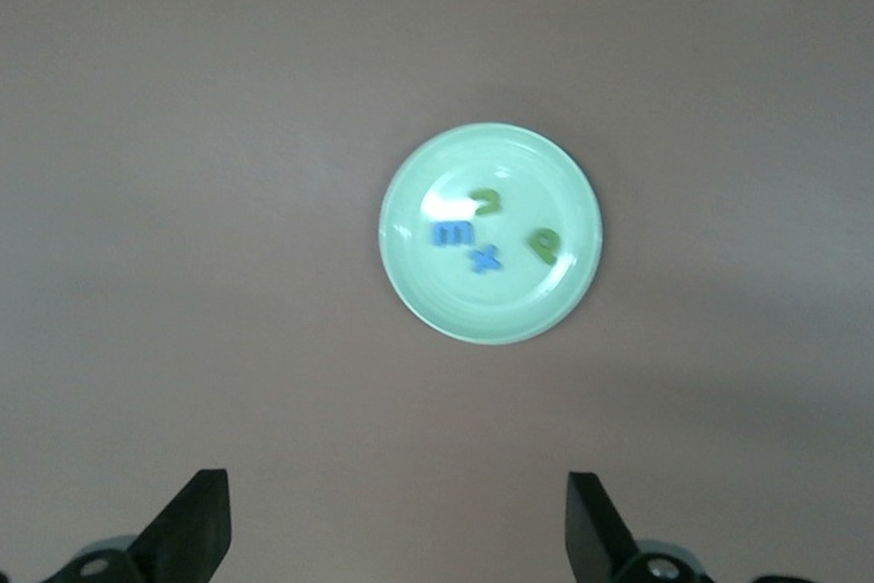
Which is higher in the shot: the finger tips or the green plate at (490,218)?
The green plate at (490,218) is higher in the shot.

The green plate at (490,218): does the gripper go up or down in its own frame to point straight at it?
Go up.

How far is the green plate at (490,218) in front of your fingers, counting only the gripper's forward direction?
15.3 in more.

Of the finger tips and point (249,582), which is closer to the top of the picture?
The finger tips are closer to the top edge than point (249,582).

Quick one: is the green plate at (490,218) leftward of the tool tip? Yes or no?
No.

